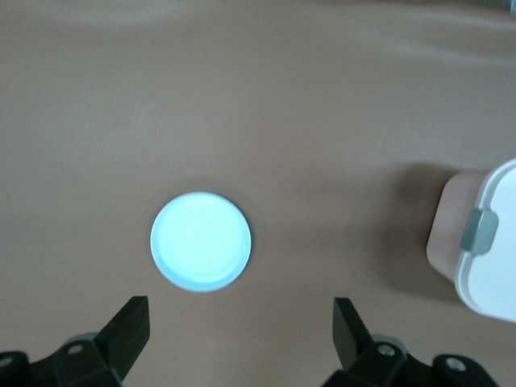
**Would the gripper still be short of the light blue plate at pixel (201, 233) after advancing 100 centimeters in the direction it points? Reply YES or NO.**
NO

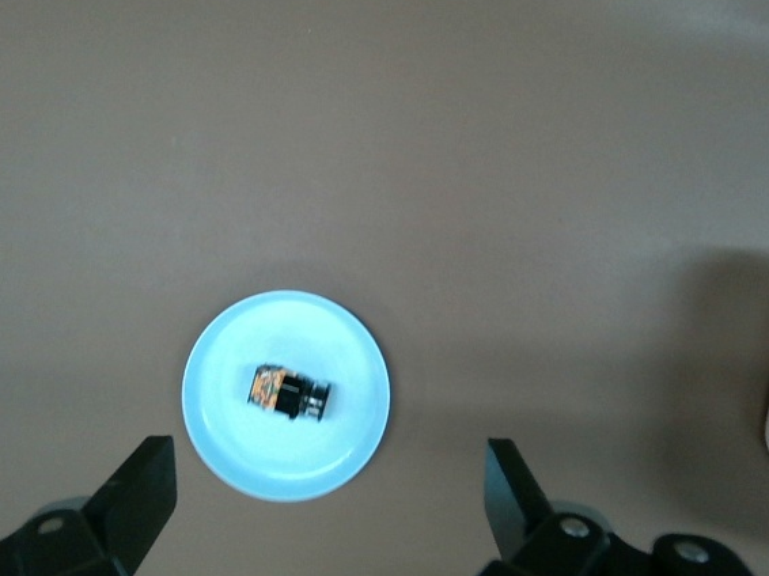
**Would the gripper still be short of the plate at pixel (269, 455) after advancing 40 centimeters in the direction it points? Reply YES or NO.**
NO

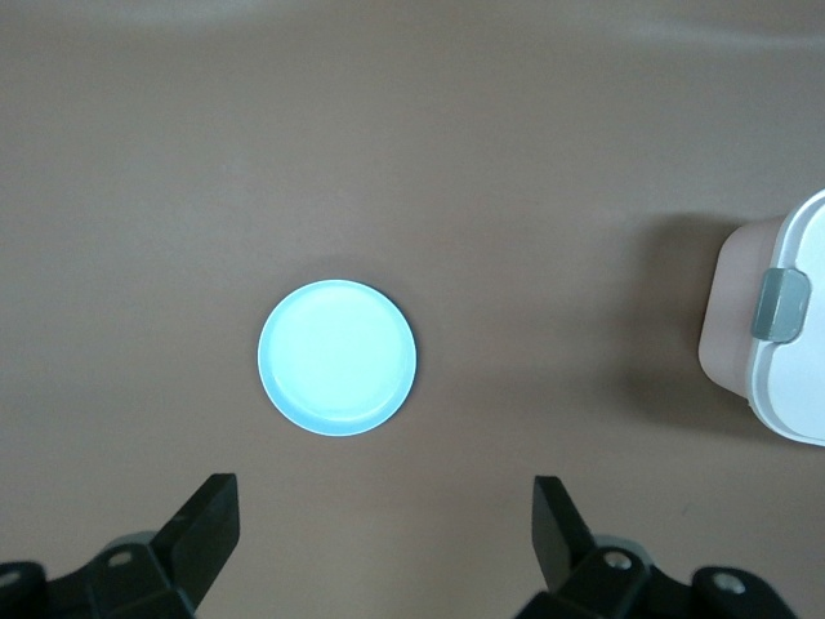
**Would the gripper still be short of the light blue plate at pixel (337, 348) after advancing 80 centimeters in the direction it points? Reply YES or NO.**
NO

